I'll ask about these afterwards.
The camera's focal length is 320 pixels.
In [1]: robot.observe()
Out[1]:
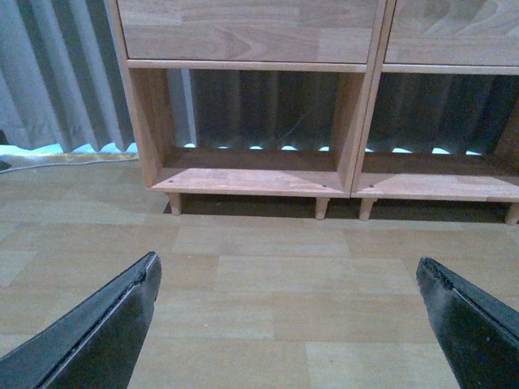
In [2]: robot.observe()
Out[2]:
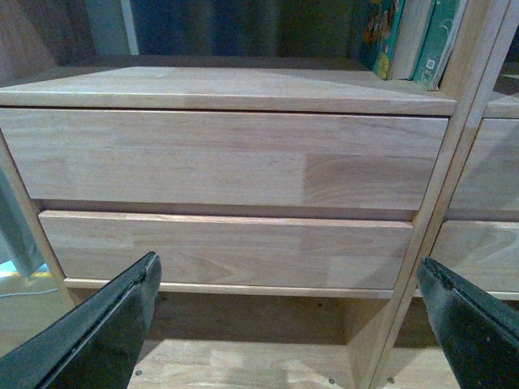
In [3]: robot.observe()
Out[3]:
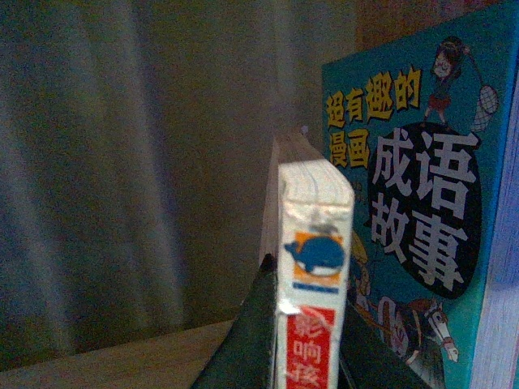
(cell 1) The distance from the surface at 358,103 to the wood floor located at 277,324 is five hundred sixty-two millimetres.
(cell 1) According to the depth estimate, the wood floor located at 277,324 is six hundred eighty-four millimetres from the camera.
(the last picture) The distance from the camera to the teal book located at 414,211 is one hundred eighty-four millimetres.
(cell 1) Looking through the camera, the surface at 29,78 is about one thousand one hundred thirty-seven millimetres away.
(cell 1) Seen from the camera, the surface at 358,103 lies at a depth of eight hundred six millimetres.
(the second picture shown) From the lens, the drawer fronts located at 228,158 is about four hundred thirteen millimetres away.
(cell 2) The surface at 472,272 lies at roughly five hundred nine millimetres from the camera.
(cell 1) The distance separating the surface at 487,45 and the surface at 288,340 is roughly seven hundred sixty-one millimetres.
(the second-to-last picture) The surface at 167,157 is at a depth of four hundred sixteen millimetres.
